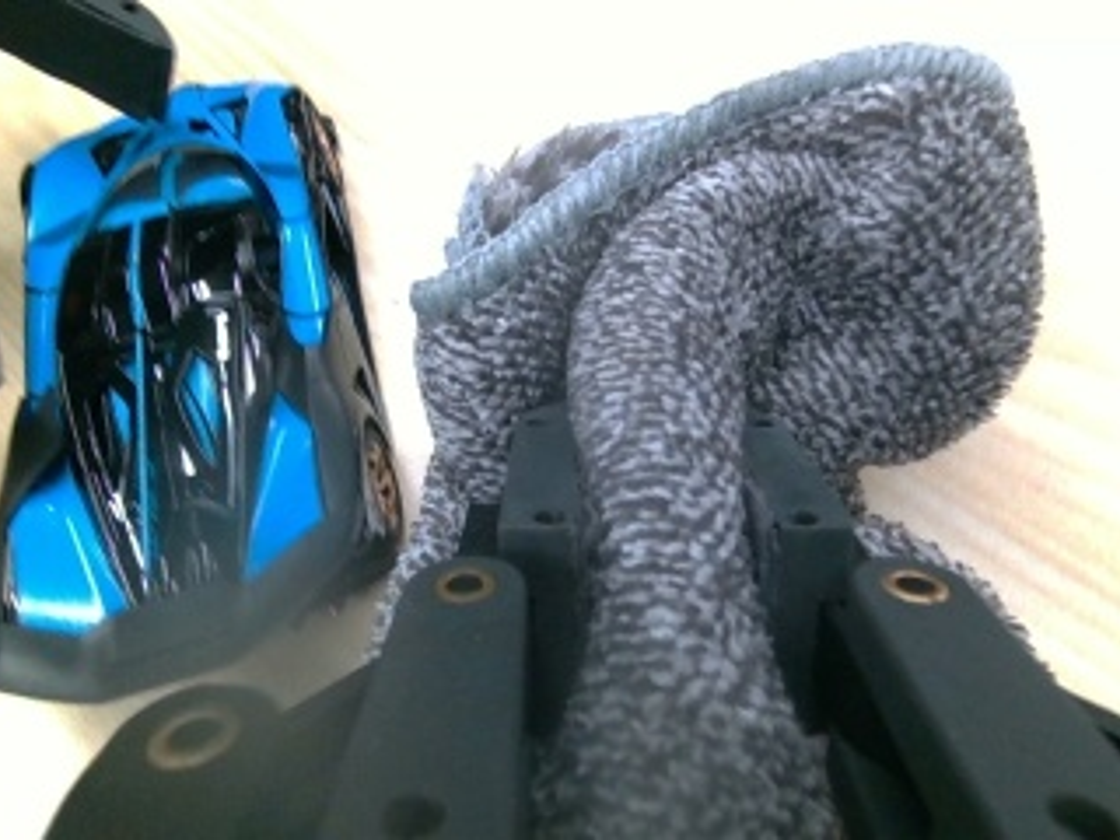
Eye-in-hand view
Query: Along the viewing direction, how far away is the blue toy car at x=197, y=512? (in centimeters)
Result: Approximately 12.6 centimeters
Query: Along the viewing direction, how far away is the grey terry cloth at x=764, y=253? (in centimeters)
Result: Approximately 8.6 centimeters
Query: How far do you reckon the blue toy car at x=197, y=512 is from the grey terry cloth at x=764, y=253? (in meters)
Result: Approximately 0.100 meters
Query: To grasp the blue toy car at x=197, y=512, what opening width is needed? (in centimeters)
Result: Approximately 7.1 centimeters
